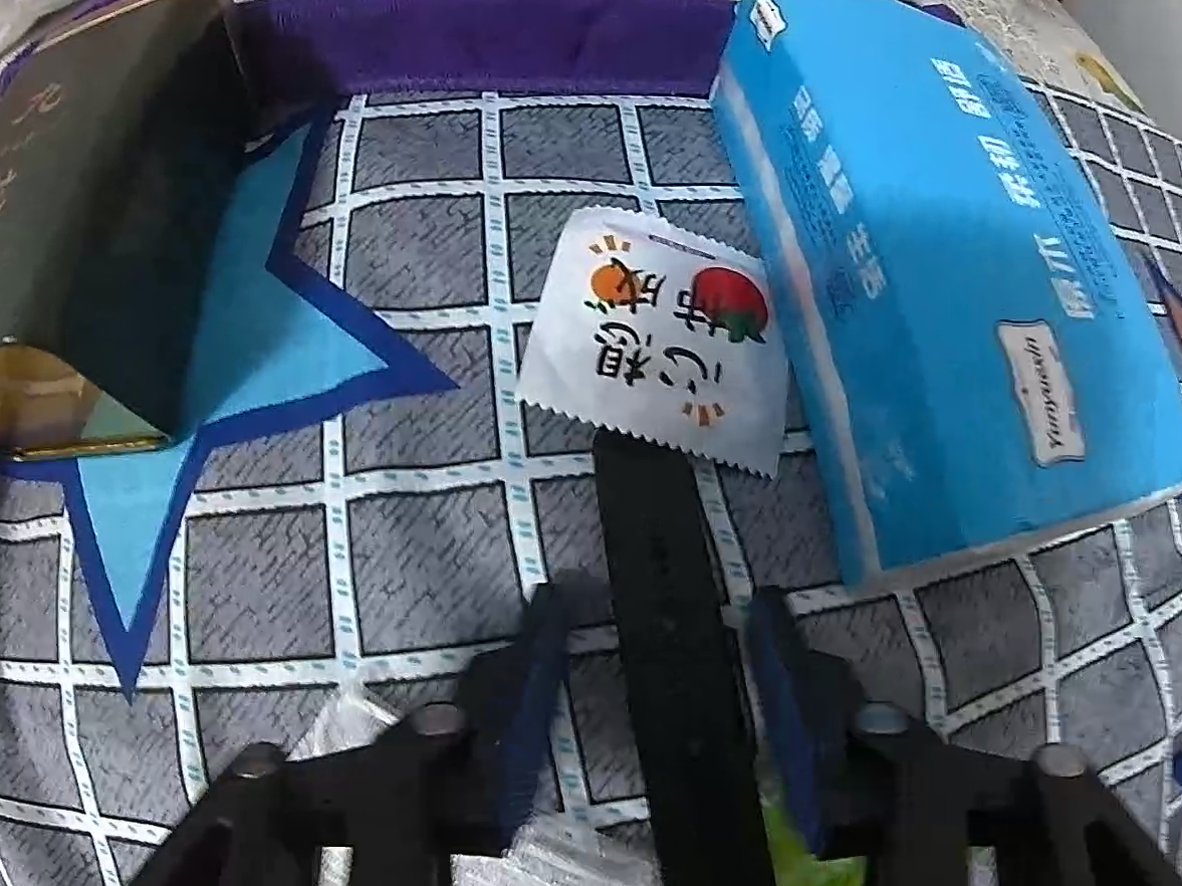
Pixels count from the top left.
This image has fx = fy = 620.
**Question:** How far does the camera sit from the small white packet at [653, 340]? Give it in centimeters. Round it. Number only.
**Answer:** 15

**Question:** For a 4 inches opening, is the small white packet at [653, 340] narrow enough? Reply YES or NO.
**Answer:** YES

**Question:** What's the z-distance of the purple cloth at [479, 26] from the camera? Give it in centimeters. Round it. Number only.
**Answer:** 14

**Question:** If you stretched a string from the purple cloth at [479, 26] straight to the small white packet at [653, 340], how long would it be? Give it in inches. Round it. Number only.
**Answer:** 4

